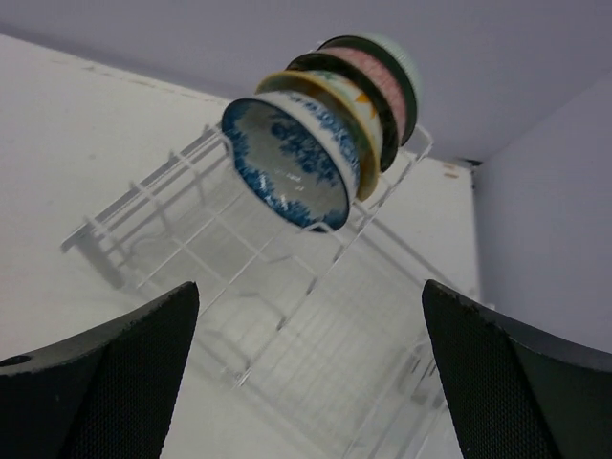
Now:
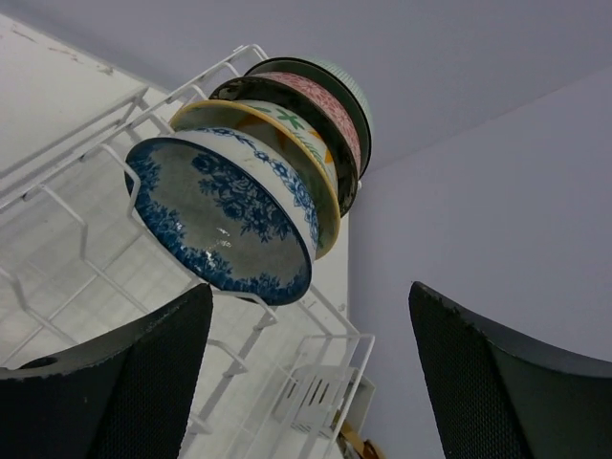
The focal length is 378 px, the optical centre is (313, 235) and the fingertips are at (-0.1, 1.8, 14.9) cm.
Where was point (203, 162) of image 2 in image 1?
[278, 130]
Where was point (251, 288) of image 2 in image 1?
[323, 220]
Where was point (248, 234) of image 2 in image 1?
[321, 184]
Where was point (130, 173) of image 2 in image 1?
[226, 140]
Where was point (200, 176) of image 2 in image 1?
[279, 142]
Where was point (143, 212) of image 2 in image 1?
[243, 173]
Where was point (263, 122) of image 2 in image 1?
[321, 89]
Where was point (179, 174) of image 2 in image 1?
[264, 143]
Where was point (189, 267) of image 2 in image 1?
[281, 214]
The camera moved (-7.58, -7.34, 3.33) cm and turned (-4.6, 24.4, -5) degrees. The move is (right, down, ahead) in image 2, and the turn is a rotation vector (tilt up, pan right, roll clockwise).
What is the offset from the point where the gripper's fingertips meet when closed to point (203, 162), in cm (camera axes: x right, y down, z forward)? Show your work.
Match in image 1: (278, 130)
Lens distortion: small
Corrected for the turn = (278, 130) rotated by (4.6, -24.4, 5) degrees = (107, 67)
Shift in x = 107 - 203 = -96 px
Pixels from centre = 107 - 313 = -206 px
Depth = (focal length × move right - pixels from centre × move ahead) / shift = (378 × (-7.58) - (-206) × 3.33) / (-96) = (-2865.24 - (-685.98)) / (-96) = -2179.26 / (-96) = 22.7 cm
Right of the camera = (x - centre x) × depth / focal length = (203 - 313) × 22.7 / 378 = -6.6 cm
Down from the camera = (y - centre y) × depth / focal length = (162 - 235) × 22.7 / 378 = -4.4 cm
From the fingertips = (right, down, depth) - fingertips = (-6.6, -4.4, 22.7) - (-0.1, 1.8, 14.9) = (-6.5, -6.2, 7.8) cm
Between the fingers? no
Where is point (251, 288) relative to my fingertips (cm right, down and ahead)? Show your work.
Match in image 1: (323, 220)
Lens distortion: small
Corrected for the turn = (323, 220) rotated by (4.6, -24.4, 5) degrees = (156, 180)
Shift in y = 180 - 288 = -108 px
Pixels from centre = 180 - 235 = -55 px
Depth = (focal length × move down - pixels from centre × move ahead) / shift = (378 × (-7.34) - (-55) × 3.33) / (-108) = (-2774.52 - (-183.15)) / (-108) = -2591.37 / (-108) = 24.0 cm
Right of the camera = (x - centre x) × depth / focal length = (251 - 313) × 24.0 / 378 = -3.9 cm
Down from the camera = (y - centre y) × depth / focal length = (288 - 235) × 24.0 / 378 = 3.4 cm
From the fingertips = (right, down, depth) - fingertips = (-3.9, 3.4, 24.0) - (-0.1, 1.8, 14.9) = (-3.8, 1.6, 9.1) cm
Between the fingers? no
